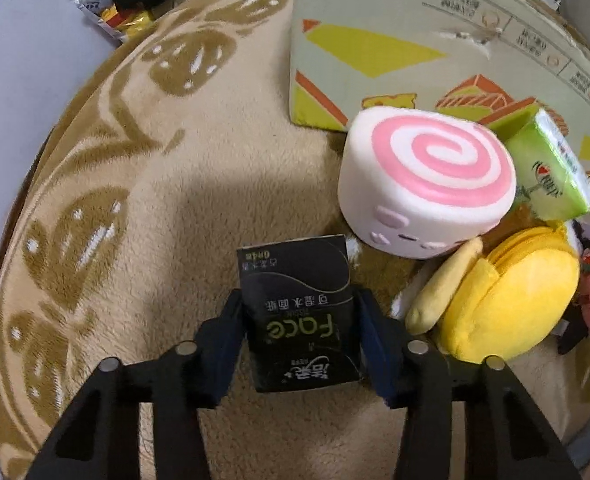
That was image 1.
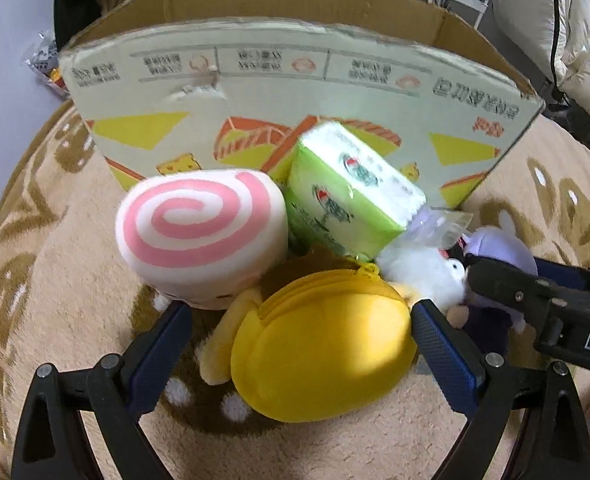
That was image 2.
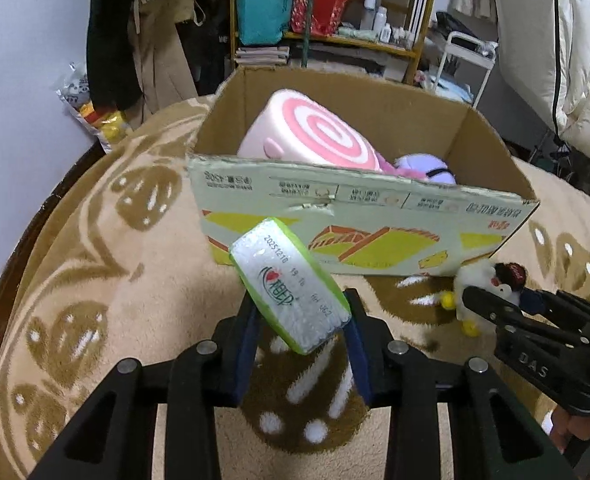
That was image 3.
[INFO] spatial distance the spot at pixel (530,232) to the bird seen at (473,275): 21.6 centimeters.
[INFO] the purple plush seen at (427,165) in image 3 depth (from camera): 22.7 centimeters.
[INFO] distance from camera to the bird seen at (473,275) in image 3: 17.5 centimeters.
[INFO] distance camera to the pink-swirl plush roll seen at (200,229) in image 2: 10.2 centimeters.
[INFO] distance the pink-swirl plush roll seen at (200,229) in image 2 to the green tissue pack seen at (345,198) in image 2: 5.7 centimeters.
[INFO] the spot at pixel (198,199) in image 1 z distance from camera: 14.2 centimeters.
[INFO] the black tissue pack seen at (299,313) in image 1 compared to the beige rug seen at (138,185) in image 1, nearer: The black tissue pack.
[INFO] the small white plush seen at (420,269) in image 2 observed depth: 12.8 centimeters.
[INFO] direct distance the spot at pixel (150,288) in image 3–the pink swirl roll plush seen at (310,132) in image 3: 17.9 centimeters.
